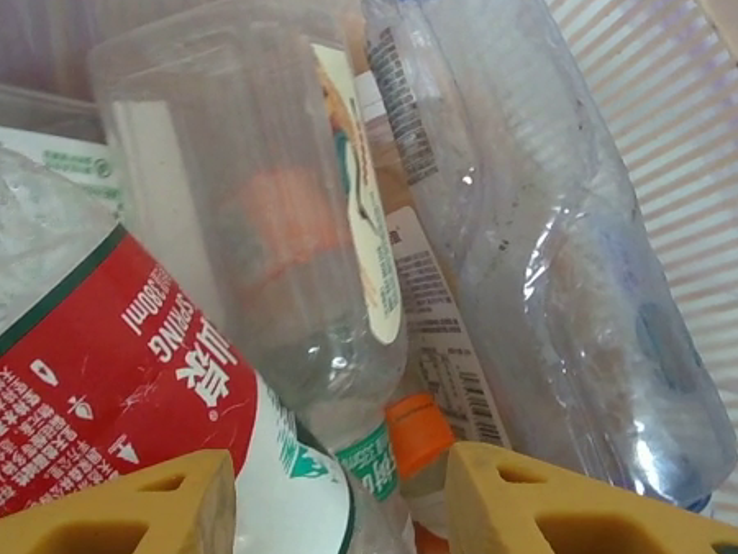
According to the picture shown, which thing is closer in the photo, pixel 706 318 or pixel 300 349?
pixel 300 349

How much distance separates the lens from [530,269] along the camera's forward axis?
0.564ft

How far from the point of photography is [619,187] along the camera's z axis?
0.171m

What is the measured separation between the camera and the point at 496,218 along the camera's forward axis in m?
0.173

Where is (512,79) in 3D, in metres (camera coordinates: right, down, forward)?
(0.037, -0.052, 0.169)

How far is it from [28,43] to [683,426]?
7.97 inches

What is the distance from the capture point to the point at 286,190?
157 mm

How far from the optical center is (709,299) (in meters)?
0.198

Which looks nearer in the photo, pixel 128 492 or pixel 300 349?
pixel 128 492

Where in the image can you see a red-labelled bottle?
(56,402)

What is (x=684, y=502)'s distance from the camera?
0.171m

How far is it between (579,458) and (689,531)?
0.115 meters

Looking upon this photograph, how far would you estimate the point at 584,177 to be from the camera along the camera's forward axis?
0.168 meters

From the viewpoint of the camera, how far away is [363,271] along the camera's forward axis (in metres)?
0.161

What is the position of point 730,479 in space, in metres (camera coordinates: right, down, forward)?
(0.102, 0.057, 0.192)

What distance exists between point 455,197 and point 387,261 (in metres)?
0.027

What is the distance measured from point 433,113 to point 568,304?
0.201ft
